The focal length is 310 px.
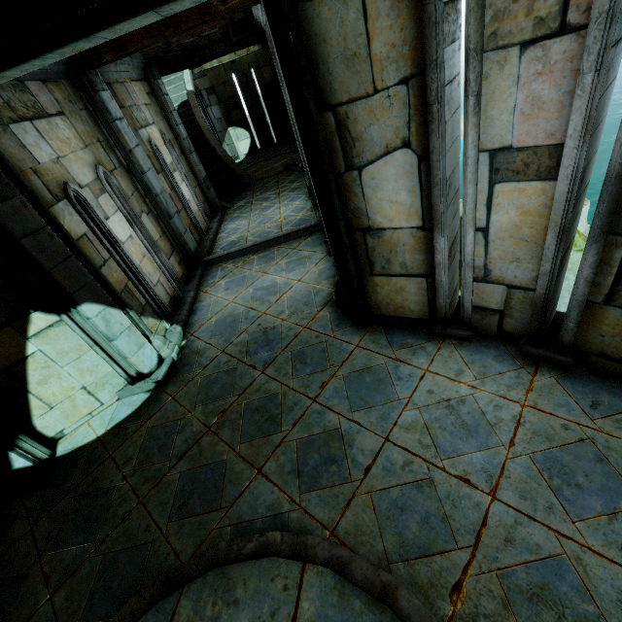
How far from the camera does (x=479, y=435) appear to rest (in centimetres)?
283

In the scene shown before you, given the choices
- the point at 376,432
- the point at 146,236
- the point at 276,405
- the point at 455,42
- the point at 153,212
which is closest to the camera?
the point at 455,42

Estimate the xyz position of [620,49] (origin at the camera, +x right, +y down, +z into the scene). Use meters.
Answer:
(1.97, -1.67, 1.98)

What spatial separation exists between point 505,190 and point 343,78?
5.28ft

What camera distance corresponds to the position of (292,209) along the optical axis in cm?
872

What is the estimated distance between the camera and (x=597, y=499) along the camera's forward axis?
89.7 inches

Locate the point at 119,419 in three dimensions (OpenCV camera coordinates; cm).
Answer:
(-267, 151, 432)

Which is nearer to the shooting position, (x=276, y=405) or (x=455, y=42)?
(x=455, y=42)

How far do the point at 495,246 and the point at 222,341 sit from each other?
12.9ft

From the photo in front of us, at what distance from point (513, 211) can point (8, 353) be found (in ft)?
18.1

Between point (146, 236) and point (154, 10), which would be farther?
point (146, 236)

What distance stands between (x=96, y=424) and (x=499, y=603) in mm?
4857

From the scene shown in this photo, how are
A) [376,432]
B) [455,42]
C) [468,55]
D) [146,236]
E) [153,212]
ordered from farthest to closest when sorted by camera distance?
[153,212] → [146,236] → [376,432] → [455,42] → [468,55]

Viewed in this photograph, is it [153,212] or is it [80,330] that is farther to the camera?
[153,212]

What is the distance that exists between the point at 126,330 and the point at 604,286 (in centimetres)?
521

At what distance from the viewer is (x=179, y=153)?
862 cm

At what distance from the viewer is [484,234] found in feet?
9.34

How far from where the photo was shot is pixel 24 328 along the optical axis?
3.66m

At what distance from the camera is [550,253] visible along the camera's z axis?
258 centimetres

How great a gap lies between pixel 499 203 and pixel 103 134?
6.18 meters

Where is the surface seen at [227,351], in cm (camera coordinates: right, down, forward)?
(-128, 62, 477)

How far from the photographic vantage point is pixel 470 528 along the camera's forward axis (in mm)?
2355

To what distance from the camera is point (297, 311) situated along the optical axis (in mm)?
5039
